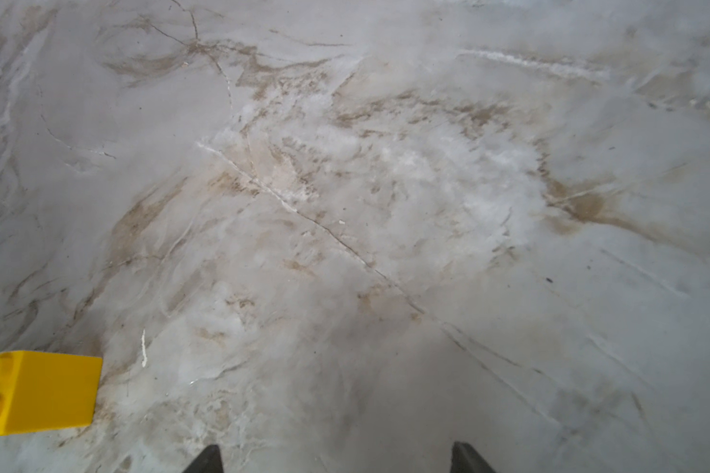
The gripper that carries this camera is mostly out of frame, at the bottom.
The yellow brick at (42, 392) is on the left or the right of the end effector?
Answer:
left
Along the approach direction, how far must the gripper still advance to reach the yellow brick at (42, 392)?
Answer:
4.3 centimetres
